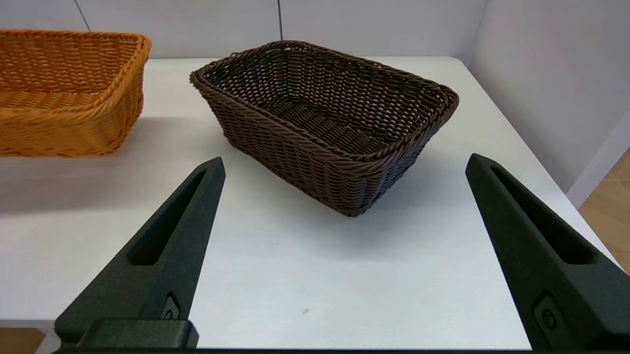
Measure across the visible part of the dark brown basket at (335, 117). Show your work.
Actual size ~ 21.1 cm
Opposite edges: (272, 171), (346, 54)
Size in pixels = sqrt((346 - 272)**2 + (171 - 54)**2) = 138 px
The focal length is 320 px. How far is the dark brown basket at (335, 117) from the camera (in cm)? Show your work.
Depth = focal length * actual size / size in pixels = 320 * 21.1 / 138 = 48.9 cm
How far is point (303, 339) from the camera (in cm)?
28.8
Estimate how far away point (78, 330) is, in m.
0.063
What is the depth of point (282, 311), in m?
0.308
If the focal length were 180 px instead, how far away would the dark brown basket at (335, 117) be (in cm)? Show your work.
Depth = focal length * actual size / size in pixels = 180 * 21.1 / 138 = 27.5 cm
